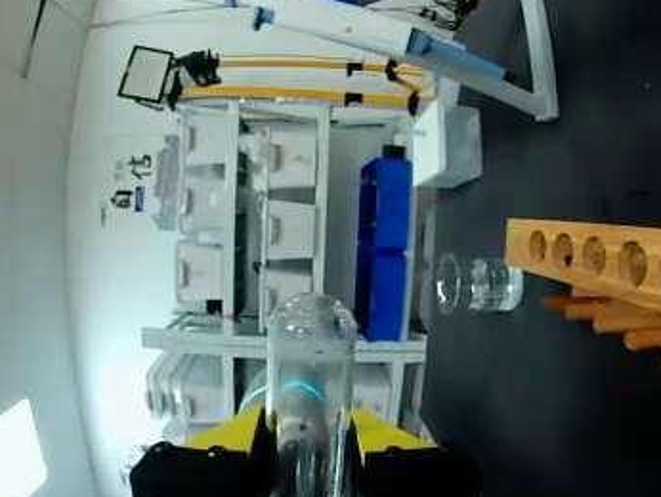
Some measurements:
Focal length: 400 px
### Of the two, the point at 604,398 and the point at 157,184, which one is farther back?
point at 157,184

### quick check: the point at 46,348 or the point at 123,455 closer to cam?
point at 46,348

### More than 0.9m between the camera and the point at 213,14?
yes

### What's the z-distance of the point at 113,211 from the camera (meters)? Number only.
2.31

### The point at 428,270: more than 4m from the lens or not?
no

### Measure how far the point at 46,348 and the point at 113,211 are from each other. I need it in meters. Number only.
1.01

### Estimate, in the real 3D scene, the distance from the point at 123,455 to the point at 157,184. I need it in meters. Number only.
2.01

